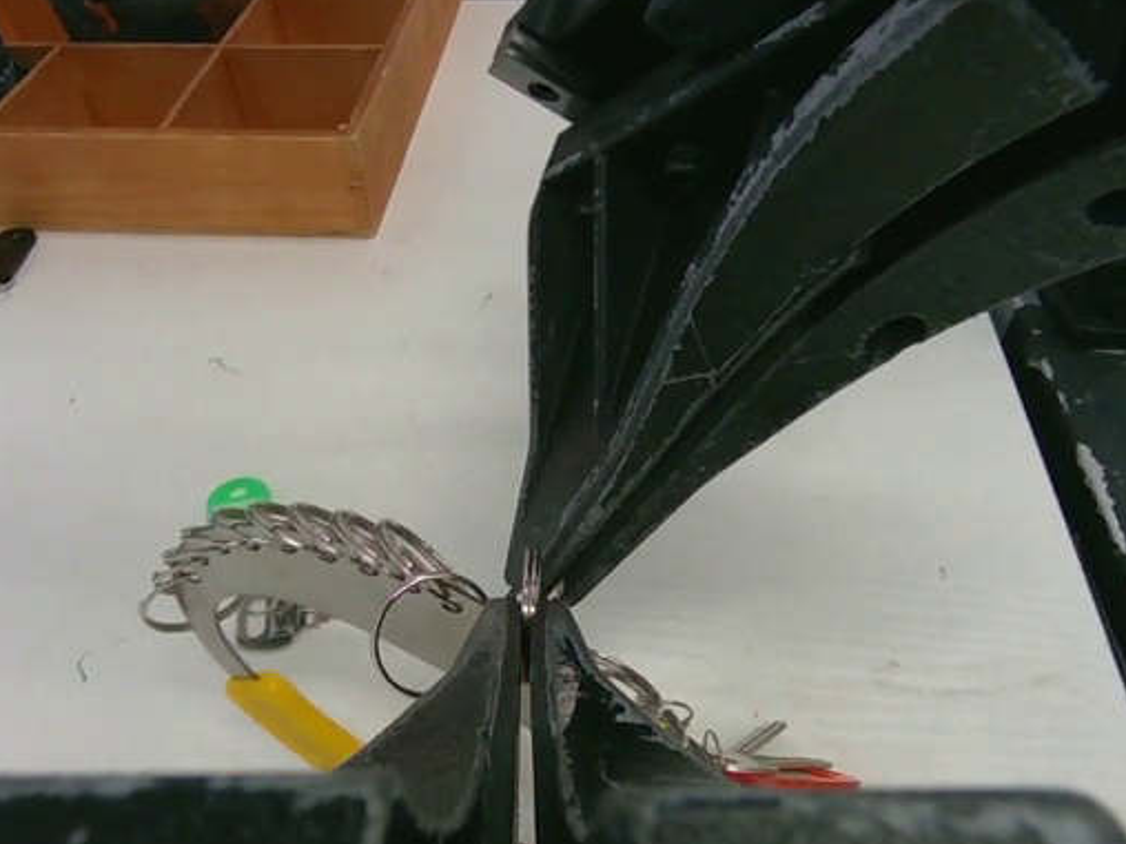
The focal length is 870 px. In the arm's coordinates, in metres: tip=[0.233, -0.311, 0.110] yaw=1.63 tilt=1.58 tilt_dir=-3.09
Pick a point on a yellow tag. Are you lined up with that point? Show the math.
Yellow tag: at (269, 698)
Where the gripper would land, going straight down: (562, 824)
Offset right in the picture ≈ -0.073 m
Offset up in the picture ≈ 0.024 m
Picture right, in the arm's axes = (cos(yaw), sin(yaw)) = (cos(1.63), sin(1.63)) = (-0.059, 0.998)
Picture up, in the arm's axes = (-sin(yaw), cos(yaw)) = (-0.998, -0.059)
Move = offset right × picture right + offset up × picture up = -0.073 × (-0.059, 0.998) + 0.024 × (-0.998, -0.059) = (-0.020, -0.074) m
Target = tip + move = (0.233, -0.311) + (-0.020, -0.074) = (0.213, -0.385) m
Distance to move = √((-0.020)² + (-0.074)²) = 0.077 m
Lined up (within 0.02 m)? 0.077 ≥ 0.02, so no
